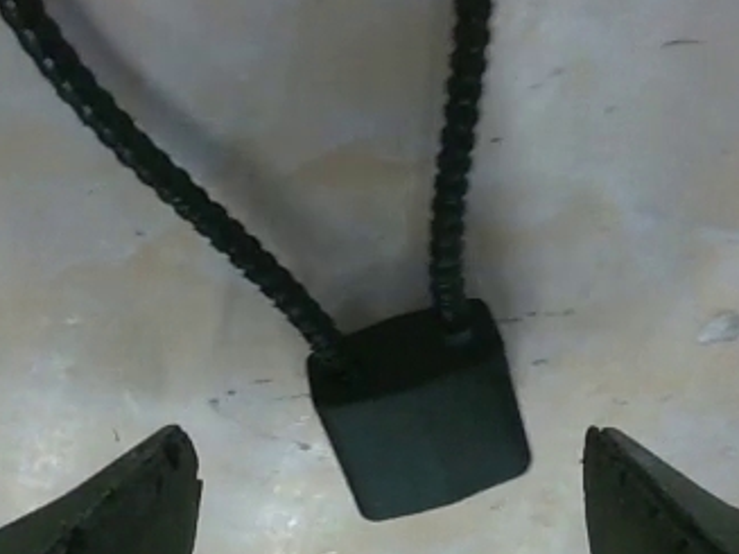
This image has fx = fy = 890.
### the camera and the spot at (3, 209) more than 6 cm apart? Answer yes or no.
yes

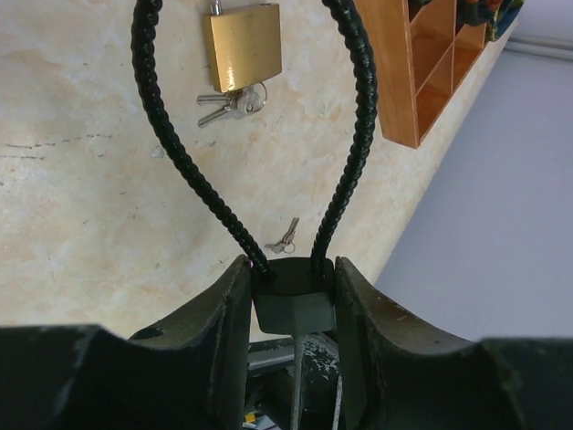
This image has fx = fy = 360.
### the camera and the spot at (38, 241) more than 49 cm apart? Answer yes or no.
no

